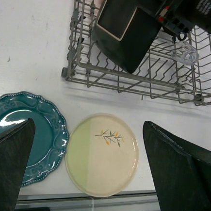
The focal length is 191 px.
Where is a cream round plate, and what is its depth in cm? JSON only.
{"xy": [101, 154], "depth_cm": 49.8}
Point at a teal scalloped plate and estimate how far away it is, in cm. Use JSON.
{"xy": [44, 137], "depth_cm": 45.0}
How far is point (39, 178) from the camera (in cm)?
41.8
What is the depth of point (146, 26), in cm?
29.3
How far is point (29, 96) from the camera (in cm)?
44.5
